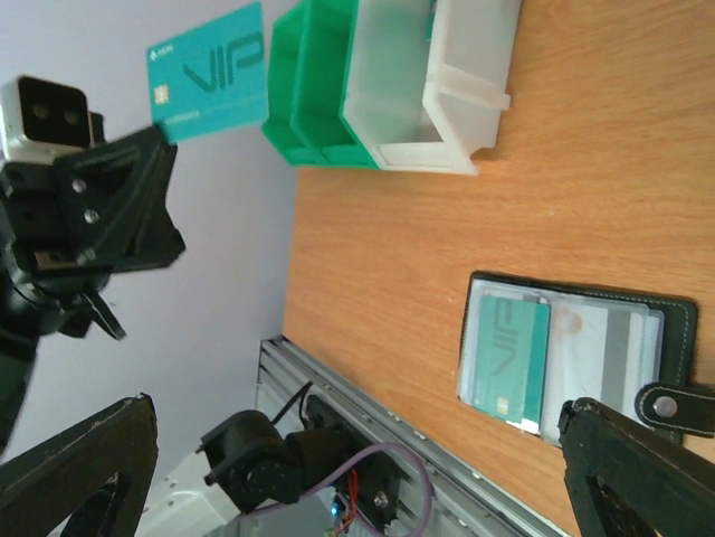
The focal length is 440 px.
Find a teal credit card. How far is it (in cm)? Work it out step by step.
Position in the image: (207, 72)
Opposite edges: (198, 27), (222, 129)
Size in pixels = sqrt((222 - 198)^2 + (129 - 27)^2) = 105 px
Physical size: about 5.3 cm
Depth = focal length * physical size / size in pixels = 440 * 5.3 / 105 = 22.2 cm
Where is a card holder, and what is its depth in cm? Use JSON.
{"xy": [678, 312], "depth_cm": 22.3}
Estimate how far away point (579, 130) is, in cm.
27.9
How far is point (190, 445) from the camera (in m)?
0.742
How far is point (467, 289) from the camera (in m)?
0.358
